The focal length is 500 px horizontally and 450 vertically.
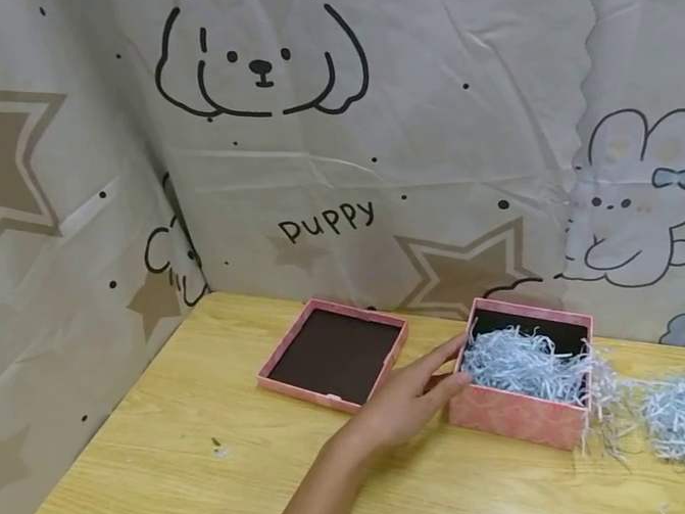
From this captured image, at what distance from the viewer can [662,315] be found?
61.5cm

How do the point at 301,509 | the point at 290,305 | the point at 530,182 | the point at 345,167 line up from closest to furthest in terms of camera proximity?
1. the point at 301,509
2. the point at 530,182
3. the point at 345,167
4. the point at 290,305

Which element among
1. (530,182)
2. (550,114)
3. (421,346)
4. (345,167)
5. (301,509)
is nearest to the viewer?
(301,509)

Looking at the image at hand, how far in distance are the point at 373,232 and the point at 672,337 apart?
43.5 centimetres

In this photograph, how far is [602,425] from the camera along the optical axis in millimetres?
544

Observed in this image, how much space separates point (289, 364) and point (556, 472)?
0.360 meters

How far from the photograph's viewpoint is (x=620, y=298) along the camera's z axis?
61.9 centimetres

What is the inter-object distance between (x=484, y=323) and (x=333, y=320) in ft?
0.704

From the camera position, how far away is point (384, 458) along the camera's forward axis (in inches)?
22.02

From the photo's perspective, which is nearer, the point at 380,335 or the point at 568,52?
the point at 568,52

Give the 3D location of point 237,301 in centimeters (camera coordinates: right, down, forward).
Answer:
(-16.1, 7.8, 81.2)

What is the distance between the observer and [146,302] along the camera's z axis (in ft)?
2.293

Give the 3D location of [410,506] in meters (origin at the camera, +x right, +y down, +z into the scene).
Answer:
(0.072, 0.292, 0.519)

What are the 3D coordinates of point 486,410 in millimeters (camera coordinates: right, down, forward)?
(161, 190, 541)

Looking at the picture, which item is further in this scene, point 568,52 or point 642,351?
point 642,351

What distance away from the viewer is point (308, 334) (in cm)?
71.1

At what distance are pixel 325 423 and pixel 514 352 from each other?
0.808 feet

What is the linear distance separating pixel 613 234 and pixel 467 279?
0.195 m

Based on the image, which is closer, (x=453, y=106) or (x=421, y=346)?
(x=453, y=106)

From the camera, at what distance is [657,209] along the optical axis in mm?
541

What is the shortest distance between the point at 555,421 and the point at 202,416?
1.377 ft

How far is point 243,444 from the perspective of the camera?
0.602m

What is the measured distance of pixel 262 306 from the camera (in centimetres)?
79.5
